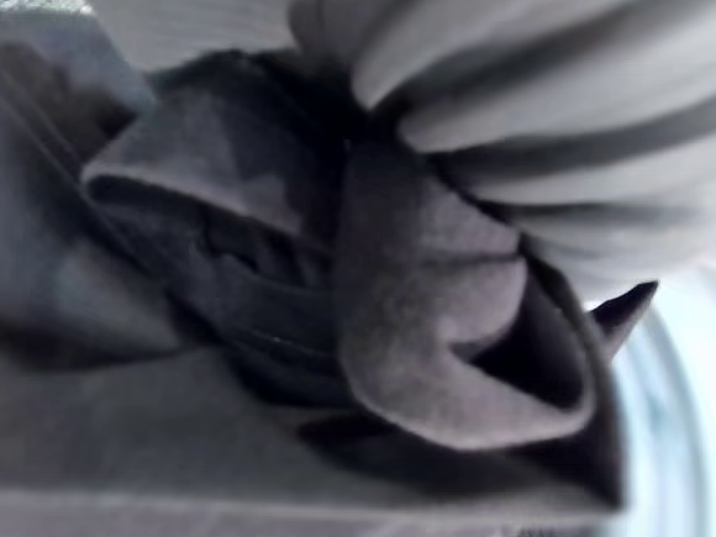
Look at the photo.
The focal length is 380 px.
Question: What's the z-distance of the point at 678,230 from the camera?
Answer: 6.5 cm

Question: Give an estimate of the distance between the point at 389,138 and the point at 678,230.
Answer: 5.2 cm

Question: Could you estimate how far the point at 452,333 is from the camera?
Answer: 6.5 cm

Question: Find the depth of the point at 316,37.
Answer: 6.5 cm

